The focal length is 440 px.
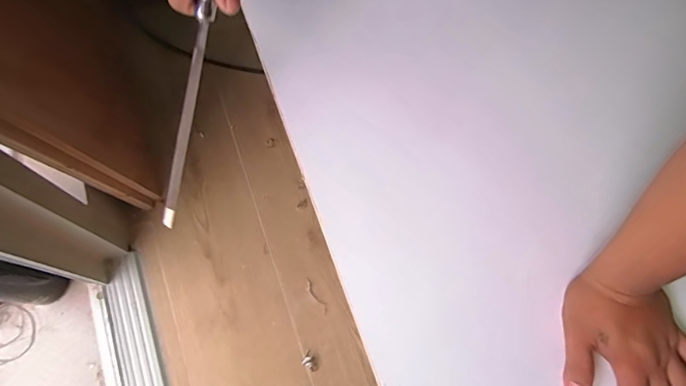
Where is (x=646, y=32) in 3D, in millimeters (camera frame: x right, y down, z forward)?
(448, -238, 666)

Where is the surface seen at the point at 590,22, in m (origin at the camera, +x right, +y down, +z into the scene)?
(0.386, -0.267, 0.698)

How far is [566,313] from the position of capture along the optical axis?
16.82 inches

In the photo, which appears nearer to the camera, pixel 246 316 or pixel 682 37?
pixel 682 37

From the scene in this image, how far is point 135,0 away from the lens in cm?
96.2

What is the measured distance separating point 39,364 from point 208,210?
406mm

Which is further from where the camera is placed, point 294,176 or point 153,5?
point 153,5

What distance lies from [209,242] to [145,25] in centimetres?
54.5

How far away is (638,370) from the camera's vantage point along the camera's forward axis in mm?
403

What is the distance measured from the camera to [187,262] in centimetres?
81.2

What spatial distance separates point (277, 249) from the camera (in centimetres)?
83.5

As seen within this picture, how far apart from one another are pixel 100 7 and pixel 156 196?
44.5 centimetres

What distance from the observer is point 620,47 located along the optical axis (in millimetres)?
681

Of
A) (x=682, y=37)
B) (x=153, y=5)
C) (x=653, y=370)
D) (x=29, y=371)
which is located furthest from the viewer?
(x=153, y=5)

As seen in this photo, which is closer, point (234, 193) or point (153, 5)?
point (234, 193)

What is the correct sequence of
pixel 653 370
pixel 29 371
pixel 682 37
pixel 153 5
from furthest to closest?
pixel 153 5 → pixel 29 371 → pixel 682 37 → pixel 653 370

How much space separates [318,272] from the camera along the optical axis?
2.728 ft

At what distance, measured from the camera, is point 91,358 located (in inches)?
30.85

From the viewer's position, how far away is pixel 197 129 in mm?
891

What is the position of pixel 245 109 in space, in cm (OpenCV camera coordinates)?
(-20.7, -17.6, 90.5)

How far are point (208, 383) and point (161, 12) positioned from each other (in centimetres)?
82.0

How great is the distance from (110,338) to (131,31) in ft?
2.175

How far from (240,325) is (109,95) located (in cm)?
51.3
